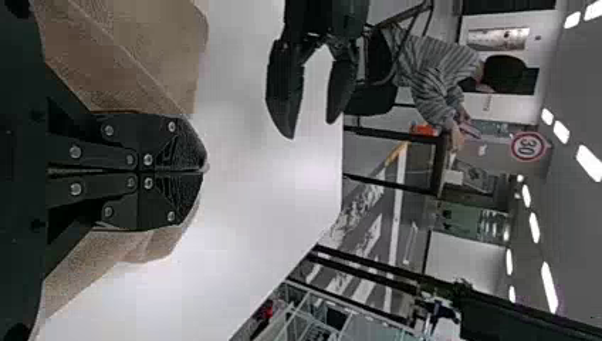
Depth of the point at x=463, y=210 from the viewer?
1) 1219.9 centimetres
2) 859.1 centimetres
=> 2) 859.1 centimetres
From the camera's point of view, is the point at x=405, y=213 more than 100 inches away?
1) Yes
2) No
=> 1) Yes
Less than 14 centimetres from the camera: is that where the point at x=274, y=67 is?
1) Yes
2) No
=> 2) No
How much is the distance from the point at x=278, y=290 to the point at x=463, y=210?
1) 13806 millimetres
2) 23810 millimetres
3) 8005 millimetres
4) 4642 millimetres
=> 3) 8005 millimetres
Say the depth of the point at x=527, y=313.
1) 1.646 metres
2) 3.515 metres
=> 1) 1.646 metres
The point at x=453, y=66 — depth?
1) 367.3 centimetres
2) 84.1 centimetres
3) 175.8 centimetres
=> 3) 175.8 centimetres
